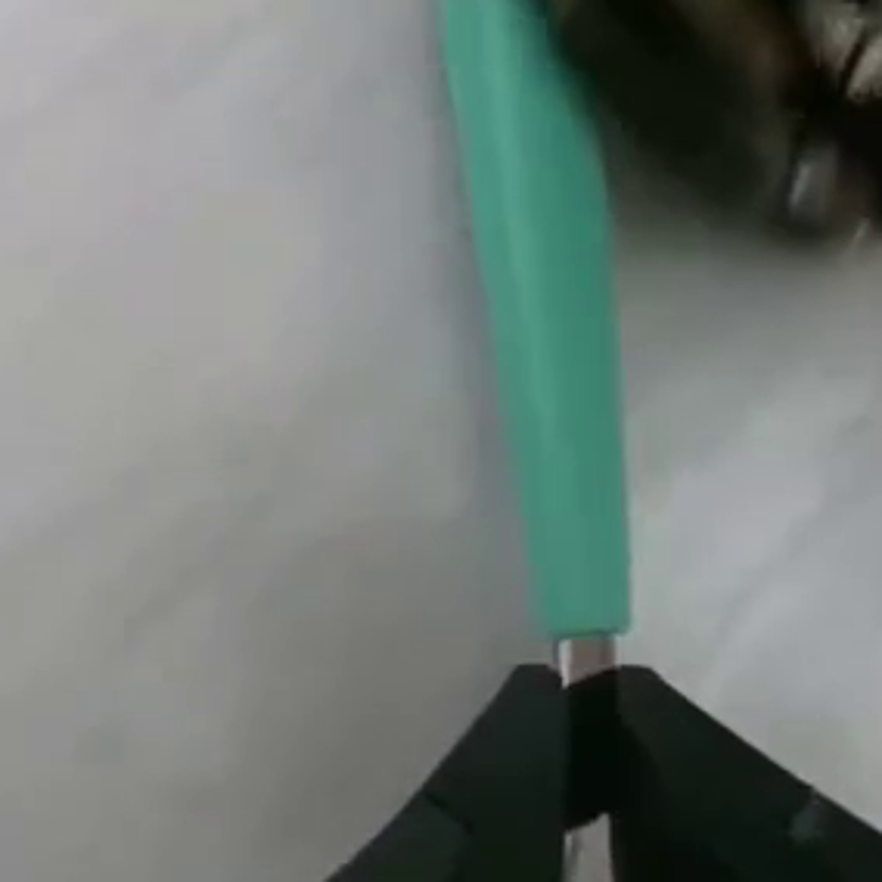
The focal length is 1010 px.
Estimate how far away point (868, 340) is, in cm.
11.9
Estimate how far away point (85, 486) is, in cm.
10.9
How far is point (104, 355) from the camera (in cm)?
11.0
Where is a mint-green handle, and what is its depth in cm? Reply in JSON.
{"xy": [529, 169], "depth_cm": 10.1}
